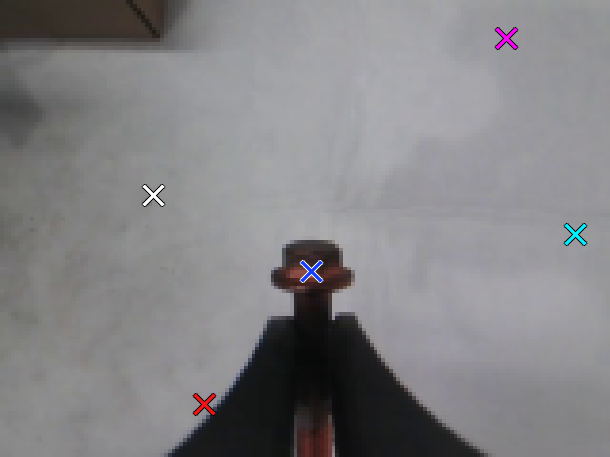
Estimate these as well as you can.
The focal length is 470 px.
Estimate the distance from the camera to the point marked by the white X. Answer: 26.3 cm
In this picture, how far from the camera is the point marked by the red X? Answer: 25.2 cm
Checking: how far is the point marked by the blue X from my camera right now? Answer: 9.8 cm
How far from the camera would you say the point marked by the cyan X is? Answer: 25.1 cm
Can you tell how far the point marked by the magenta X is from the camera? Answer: 26.2 cm
